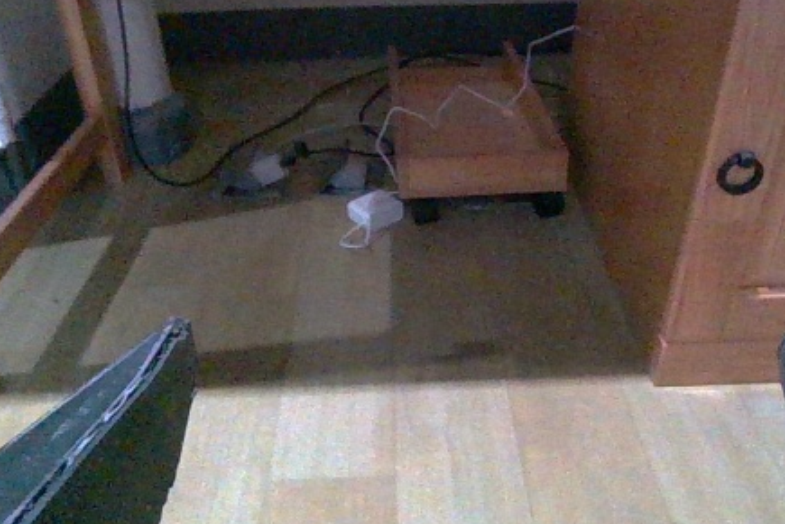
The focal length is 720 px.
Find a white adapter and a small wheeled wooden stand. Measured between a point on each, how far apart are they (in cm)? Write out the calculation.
White adapter: pixel (376, 212), depth ≈ 106.6 cm
Small wheeled wooden stand: pixel (484, 159), depth ≈ 105.1 cm
Difference in the image plane ≈ 17.6 cm
Depth difference = 106.6 - 105.1 = 1.5 cm
Distance = √(difference in the image plane² + depth difference²) = √(17.6² + 1.5²) = 17.7 cm
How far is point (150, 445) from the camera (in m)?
0.09
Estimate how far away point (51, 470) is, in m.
0.07
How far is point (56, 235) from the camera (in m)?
1.06
